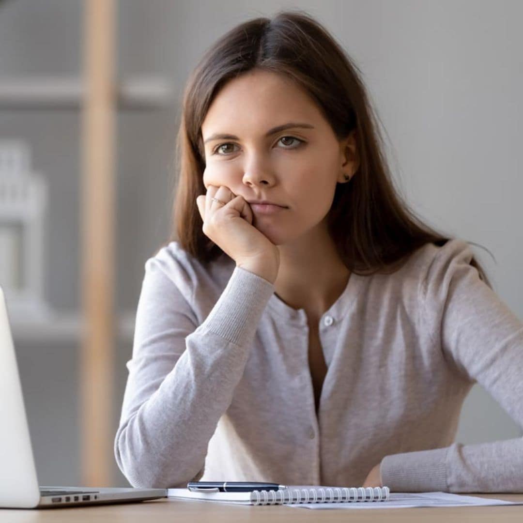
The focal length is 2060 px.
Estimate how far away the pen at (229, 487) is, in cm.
183.7
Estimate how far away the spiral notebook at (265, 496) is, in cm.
179.7
